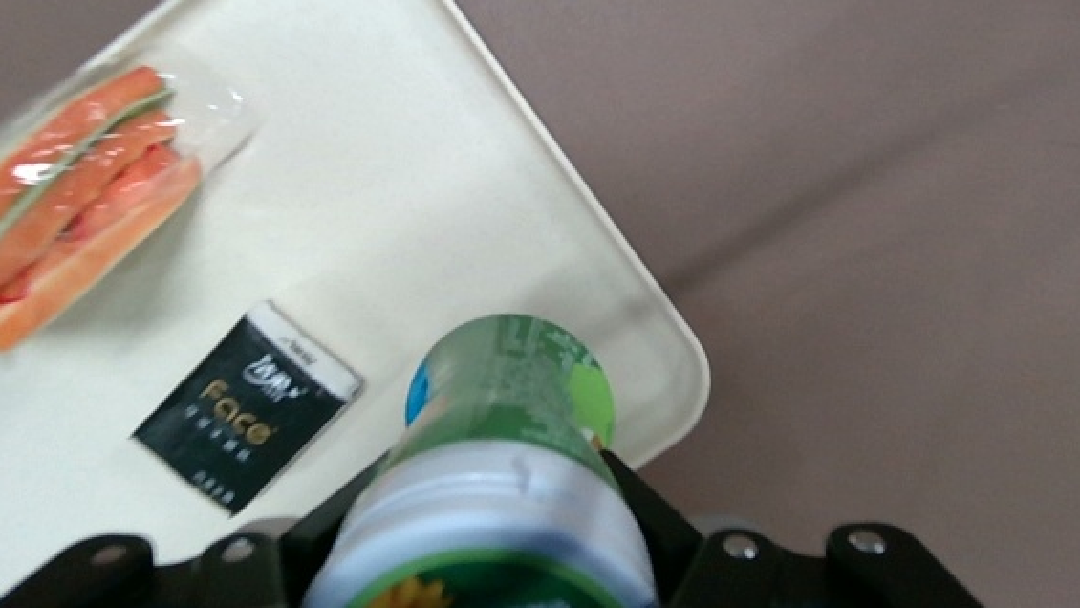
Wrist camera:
How wide is the small black packet, so I know how far to open the claw in cm? Close to 5.3 centimetres.
Figure out the length of the small black packet. Give it in cm. I'd put the small black packet at 7.4 centimetres.
distance camera the small black packet
Give it in cm. Somewhere near 29.0 centimetres.
